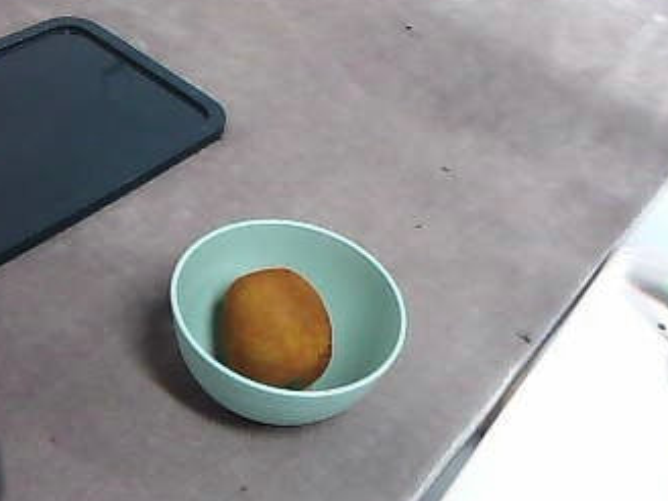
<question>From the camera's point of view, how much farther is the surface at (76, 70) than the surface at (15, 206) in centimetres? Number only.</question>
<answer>11.0</answer>
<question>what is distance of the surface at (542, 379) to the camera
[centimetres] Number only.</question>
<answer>54.1</answer>
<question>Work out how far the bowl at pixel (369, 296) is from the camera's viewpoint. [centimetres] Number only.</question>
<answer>49.9</answer>
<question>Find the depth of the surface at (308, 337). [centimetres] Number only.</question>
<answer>47.3</answer>
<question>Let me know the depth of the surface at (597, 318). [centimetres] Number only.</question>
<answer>59.0</answer>
